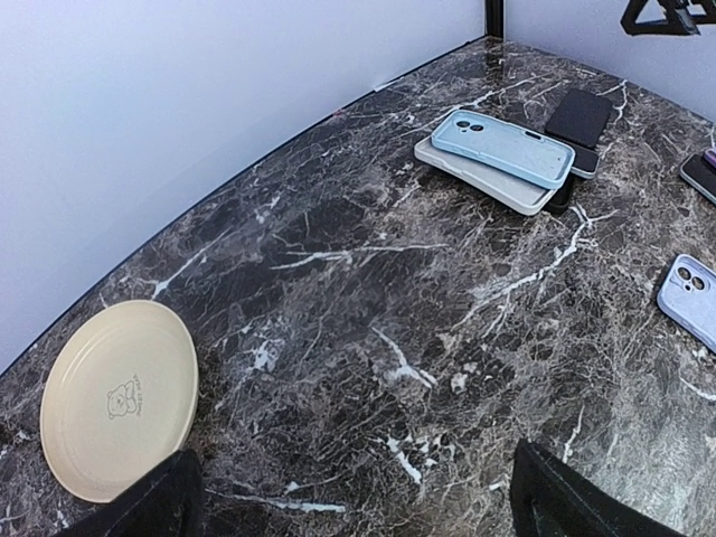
Input: Let me know the depth of the surface at (567, 376).
Output: 25 cm
Input: Depth reading at the surface at (561, 205)?
Output: 34 cm
Input: I'm trying to figure out if the surface at (141, 116) or the surface at (329, 62) is closer to the camera. Which?
Output: the surface at (141, 116)
Input: Tell me how far into the scene the surface at (159, 208) sits, measured from the camera.
Output: 45 cm
